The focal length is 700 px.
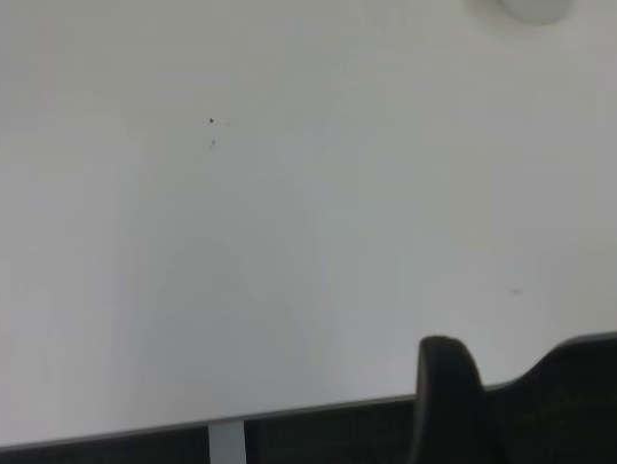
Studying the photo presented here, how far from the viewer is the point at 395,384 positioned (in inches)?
19.02

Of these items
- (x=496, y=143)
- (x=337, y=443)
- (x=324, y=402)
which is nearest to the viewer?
(x=324, y=402)

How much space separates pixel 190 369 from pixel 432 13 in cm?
36.5

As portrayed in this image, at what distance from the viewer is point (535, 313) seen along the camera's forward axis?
50.0 cm

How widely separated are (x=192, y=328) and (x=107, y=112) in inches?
8.01

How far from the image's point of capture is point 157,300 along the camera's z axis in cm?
51.4

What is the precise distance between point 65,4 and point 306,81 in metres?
0.233

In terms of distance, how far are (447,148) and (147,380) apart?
28.8 centimetres

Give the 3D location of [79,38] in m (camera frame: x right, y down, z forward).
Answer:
(-0.200, -0.169, 0.616)

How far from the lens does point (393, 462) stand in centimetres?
124.9

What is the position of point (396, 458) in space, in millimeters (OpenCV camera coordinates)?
(156, 402, 1251)

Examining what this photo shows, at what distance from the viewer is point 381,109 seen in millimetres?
575

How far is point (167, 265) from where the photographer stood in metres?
0.525

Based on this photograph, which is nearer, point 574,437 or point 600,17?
point 600,17

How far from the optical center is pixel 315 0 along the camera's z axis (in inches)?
24.58

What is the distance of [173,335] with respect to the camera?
503mm

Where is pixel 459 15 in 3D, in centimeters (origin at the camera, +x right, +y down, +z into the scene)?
(13.1, -18.8, 61.1)

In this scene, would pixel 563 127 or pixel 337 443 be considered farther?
pixel 337 443

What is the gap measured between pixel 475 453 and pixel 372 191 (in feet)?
1.510

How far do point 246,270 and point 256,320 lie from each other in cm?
3.9

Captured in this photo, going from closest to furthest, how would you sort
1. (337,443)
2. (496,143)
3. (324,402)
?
(324,402) → (496,143) → (337,443)

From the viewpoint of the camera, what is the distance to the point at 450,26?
23.89 inches

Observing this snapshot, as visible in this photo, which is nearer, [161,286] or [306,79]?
[161,286]
